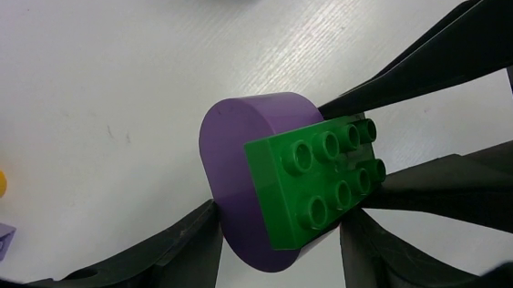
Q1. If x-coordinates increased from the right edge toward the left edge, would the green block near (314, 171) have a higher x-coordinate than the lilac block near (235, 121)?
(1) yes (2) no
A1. (2) no

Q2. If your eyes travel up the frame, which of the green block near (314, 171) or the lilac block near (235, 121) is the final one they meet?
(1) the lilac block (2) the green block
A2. (1) the lilac block

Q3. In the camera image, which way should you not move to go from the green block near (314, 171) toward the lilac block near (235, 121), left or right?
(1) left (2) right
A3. (2) right

